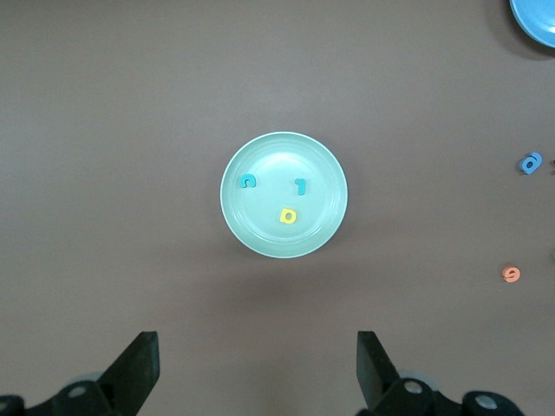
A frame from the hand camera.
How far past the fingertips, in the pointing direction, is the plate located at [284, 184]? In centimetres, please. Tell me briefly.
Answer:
Roughly 38.2 cm ahead of the tips.
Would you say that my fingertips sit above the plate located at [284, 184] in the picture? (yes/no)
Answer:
No.
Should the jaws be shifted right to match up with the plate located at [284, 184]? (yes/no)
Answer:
Yes.
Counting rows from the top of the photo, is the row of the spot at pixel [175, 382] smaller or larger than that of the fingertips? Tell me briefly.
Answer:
The row number is larger for the spot at pixel [175, 382].
